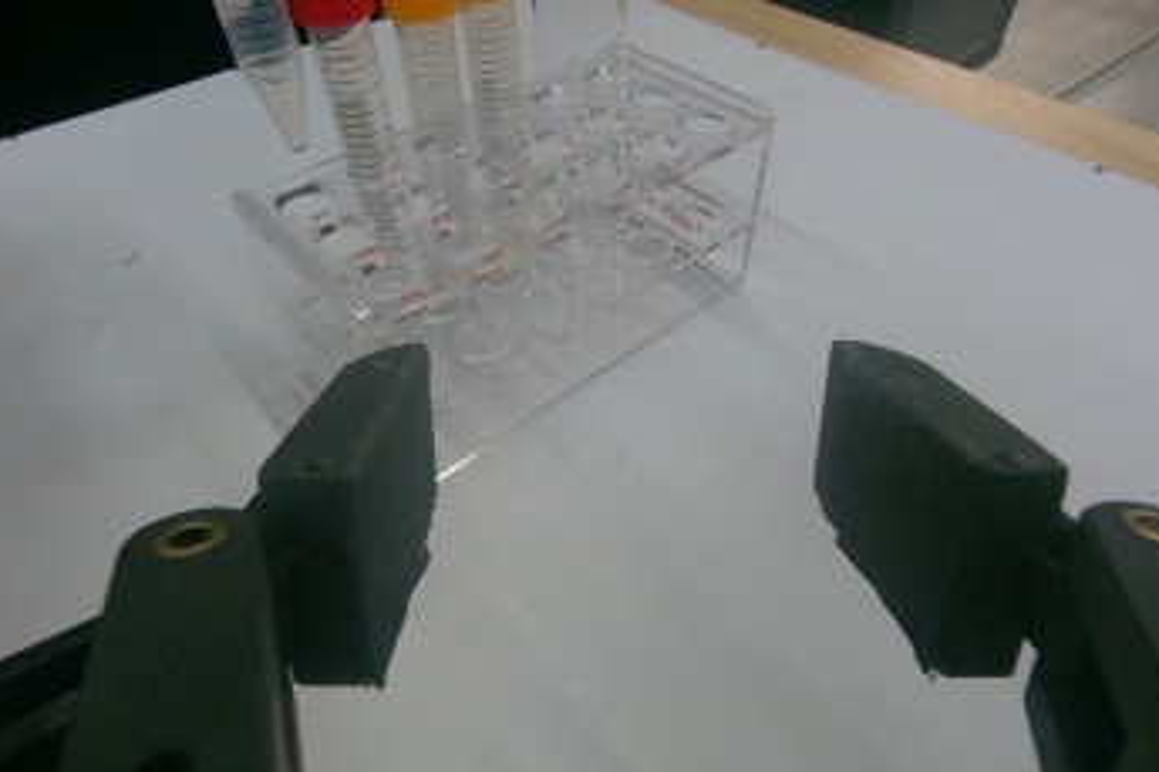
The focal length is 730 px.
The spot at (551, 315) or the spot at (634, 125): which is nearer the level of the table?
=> The spot at (551, 315)
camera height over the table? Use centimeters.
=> About 18.9 centimeters
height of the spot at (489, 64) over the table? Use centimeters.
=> About 9.0 centimeters
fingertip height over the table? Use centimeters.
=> About 9.9 centimeters
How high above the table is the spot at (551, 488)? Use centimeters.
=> About 0.0 centimeters
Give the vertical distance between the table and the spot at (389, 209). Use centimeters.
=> About 6.8 centimeters
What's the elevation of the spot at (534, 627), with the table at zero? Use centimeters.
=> About 0.0 centimeters
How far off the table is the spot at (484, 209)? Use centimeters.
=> About 6.7 centimeters
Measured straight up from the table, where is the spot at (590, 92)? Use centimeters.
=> About 7.0 centimeters
